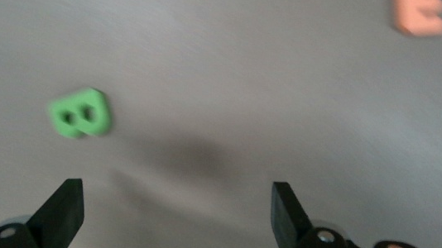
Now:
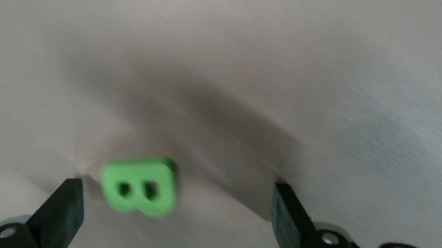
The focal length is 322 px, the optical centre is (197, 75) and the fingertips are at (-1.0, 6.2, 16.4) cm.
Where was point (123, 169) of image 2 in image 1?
[63, 100]
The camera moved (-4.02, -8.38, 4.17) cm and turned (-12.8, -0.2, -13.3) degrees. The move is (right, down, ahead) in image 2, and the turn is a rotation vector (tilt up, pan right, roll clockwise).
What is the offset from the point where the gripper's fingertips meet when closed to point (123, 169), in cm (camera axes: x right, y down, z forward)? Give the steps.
In image 1: (63, 100)
Lens distortion: small
With the camera's turn undone = (63, 100) rotated by (12.8, 0.2, 13.3) degrees = (68, -4)
Disparity in y = -4 - 169 = -173 px
Pixels from centre = -4 - 75 = -79 px
Depth = (focal length * move down - pixels from centre * move ahead) / disparity = (322 * (-8.38) - (-79) * 4.17) / (-173) = (-2698.36 - (-329.43)) / (-173) = -2368.93 / (-173) = 13.7 cm
Right of the camera = (x - centre x) * depth / focal length = (123 - 197) * 13.7 / 322 = -3.1 cm
Down from the camera = (y - centre y) * depth / focal length = (169 - 75) * 13.7 / 322 = 4.0 cm
From the fingertips = (right, down, depth) - fingertips = (-3.1, 4.0, 13.7) - (-1.0, 6.2, 16.4) = (-2.1, -2.2, -2.7) cm
Is that point where the fingertips would close? no
